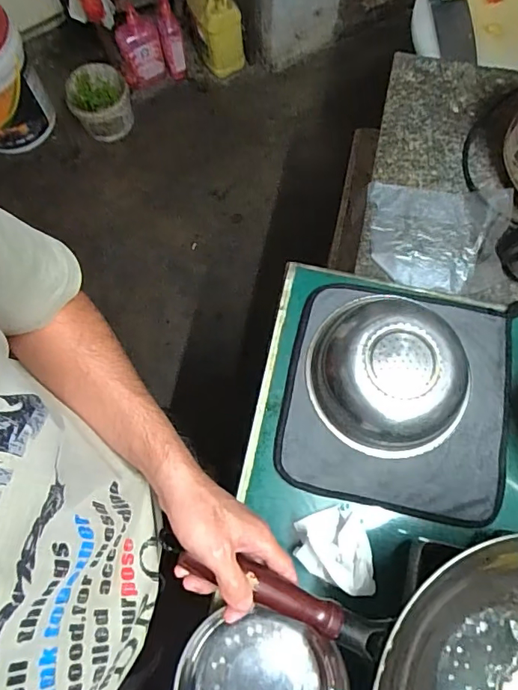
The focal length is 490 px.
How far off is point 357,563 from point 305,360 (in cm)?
26.2

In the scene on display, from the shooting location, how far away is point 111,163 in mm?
1751

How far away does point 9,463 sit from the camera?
0.856 ft

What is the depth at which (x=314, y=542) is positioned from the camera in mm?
602

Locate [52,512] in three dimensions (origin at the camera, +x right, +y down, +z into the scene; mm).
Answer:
(-125, 101, 296)

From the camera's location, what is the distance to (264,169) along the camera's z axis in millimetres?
1741

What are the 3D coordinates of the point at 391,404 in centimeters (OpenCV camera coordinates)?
(16.2, 7.2, 59.8)

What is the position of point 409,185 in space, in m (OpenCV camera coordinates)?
(0.241, -0.256, 0.787)

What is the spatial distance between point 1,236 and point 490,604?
0.589 meters

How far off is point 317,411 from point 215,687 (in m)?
0.344

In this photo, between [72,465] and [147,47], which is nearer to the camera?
[72,465]

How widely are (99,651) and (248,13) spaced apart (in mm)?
1883

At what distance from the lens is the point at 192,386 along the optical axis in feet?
5.056

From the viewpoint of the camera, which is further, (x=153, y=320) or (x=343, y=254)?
(x=153, y=320)

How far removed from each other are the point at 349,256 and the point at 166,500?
72.6cm

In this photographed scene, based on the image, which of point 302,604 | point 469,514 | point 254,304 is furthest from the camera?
point 254,304

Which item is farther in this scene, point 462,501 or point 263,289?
point 263,289

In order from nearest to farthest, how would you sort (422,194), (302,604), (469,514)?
(302,604) < (469,514) < (422,194)

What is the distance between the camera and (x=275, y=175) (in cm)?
172.1

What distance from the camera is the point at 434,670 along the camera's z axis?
518 millimetres

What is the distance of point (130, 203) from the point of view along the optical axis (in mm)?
1740

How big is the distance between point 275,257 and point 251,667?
128.8 cm

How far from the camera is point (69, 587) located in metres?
0.327
